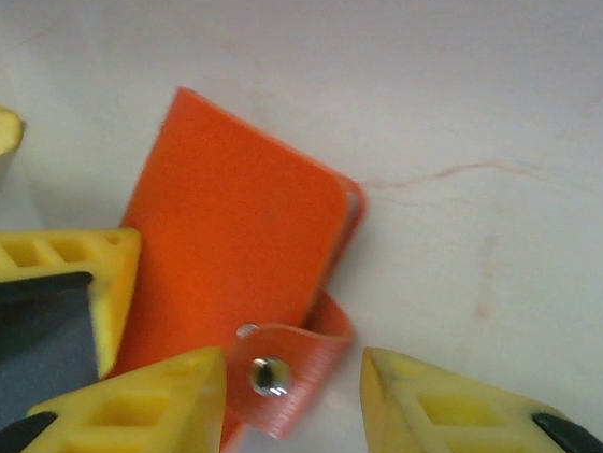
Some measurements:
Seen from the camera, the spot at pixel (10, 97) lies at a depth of 18.3 centimeters.
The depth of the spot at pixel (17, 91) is 18.0 centimeters.
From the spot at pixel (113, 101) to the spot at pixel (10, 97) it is 6.8 centimeters.
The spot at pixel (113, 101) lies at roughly 15.5 centimeters from the camera.
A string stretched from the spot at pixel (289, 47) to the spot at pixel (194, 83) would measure 3.6 centimeters.
